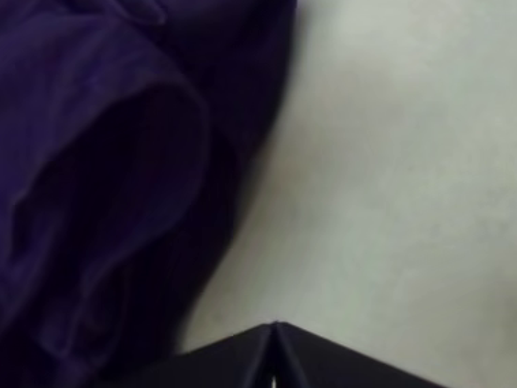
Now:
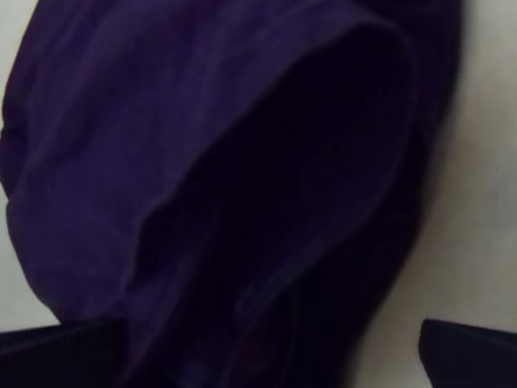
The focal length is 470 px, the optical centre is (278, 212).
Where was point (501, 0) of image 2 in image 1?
[330, 48]
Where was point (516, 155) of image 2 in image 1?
[318, 173]
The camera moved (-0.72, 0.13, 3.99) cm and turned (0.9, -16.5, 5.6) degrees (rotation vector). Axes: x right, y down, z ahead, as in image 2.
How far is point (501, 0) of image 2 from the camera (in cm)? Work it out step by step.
Same point in image 1: (330, 48)
Lens distortion: too large to triangulate
Depth ~ 12.9 cm
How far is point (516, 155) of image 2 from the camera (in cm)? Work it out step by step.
Same point in image 1: (318, 173)
Lens distortion: too large to triangulate
Depth ~ 12.6 cm
